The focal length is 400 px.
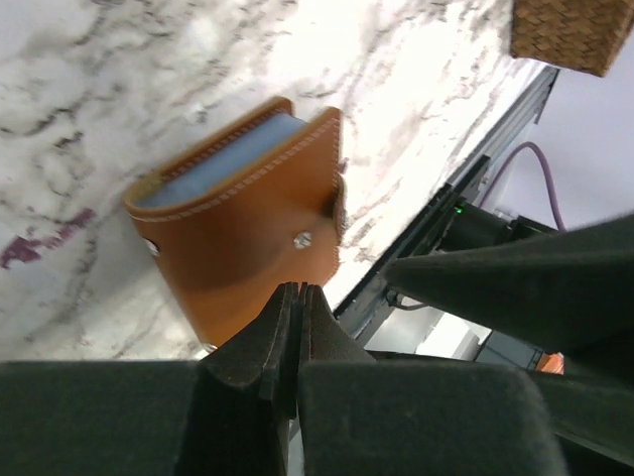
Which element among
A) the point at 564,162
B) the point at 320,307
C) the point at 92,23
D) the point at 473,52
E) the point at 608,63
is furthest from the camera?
the point at 564,162

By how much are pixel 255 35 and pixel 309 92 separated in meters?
0.04

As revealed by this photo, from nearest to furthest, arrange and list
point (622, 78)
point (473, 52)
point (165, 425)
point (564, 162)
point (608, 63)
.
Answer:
point (165, 425), point (473, 52), point (608, 63), point (622, 78), point (564, 162)

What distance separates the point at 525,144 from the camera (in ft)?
1.86

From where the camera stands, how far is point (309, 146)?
0.14 metres

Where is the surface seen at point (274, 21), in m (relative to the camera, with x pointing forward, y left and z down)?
(0.131, 0.014, -0.072)

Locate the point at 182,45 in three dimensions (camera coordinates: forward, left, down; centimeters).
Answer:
(11.0, 3.7, -5.3)

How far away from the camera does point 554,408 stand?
0.09 meters

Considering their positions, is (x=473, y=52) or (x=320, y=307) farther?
(x=473, y=52)

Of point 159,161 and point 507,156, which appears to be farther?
point 507,156

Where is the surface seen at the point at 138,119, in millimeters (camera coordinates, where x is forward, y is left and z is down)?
(110, 50, -33)

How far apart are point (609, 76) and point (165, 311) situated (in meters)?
0.63

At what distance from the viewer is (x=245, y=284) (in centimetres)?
15.6

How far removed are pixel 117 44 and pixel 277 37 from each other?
5.7 centimetres

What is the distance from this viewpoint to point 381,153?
0.815 feet

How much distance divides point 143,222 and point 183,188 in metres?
0.02

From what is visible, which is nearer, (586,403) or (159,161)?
(586,403)

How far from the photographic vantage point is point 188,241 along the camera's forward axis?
0.12 m

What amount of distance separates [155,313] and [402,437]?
0.14m

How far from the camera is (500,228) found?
41.7 centimetres

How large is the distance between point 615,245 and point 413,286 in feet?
0.21

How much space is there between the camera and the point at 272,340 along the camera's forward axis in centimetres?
8.9

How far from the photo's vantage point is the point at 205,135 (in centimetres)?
13.1
